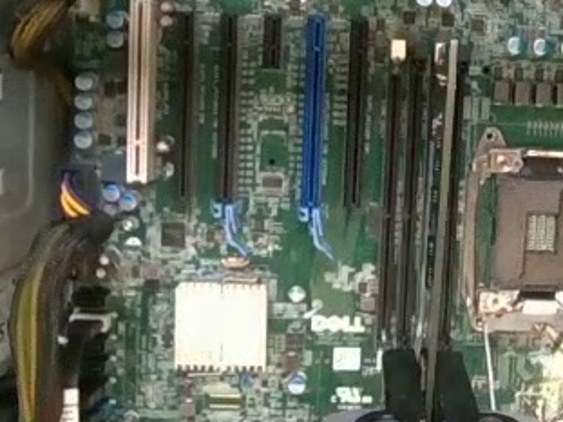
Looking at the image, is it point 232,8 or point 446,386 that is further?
point 232,8

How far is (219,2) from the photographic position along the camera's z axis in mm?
341

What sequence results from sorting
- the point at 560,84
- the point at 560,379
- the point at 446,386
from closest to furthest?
the point at 446,386 → the point at 560,84 → the point at 560,379

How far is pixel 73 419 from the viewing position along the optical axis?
12.71 inches

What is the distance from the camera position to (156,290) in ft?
1.199

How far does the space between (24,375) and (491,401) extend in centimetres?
21.7

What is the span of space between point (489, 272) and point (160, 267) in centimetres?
16.3

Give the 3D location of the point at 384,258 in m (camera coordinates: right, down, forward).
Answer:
(0.051, 0.023, 0.350)

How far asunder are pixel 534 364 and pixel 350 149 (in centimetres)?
14.5

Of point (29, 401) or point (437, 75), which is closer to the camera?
point (29, 401)

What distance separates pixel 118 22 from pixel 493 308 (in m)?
0.227

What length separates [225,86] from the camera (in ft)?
1.126

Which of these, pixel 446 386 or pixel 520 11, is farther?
pixel 520 11

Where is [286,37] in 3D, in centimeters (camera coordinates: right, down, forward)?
(0.3, -8.4, 34.0)

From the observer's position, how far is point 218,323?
359mm

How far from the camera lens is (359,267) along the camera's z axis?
0.356 meters

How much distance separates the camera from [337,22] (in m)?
0.338

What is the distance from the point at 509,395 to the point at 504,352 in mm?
23

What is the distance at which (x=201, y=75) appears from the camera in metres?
0.346

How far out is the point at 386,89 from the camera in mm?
340

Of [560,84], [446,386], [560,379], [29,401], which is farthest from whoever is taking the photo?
[560,379]

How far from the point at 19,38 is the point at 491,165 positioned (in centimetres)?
21.5

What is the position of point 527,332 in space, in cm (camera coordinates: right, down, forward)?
(12.4, 6.1, 35.2)
